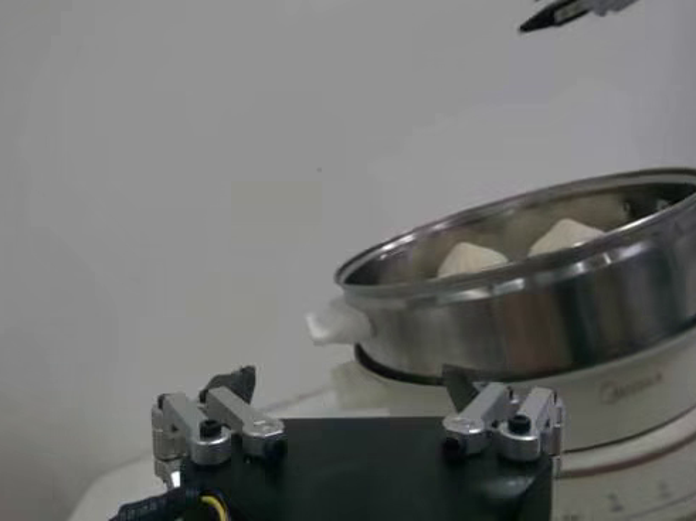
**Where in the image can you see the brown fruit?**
This photo doesn't show any brown fruit.

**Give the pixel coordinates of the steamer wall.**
[549, 303]

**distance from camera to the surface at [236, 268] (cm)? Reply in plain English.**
The depth is 68.8 centimeters.

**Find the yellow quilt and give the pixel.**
I don't see the yellow quilt anywhere in the frame.

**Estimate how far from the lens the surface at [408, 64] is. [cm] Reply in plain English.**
Roughly 69.3 centimeters from the viewpoint.

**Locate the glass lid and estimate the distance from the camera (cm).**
I can't tell, because I don't see any glass lid.

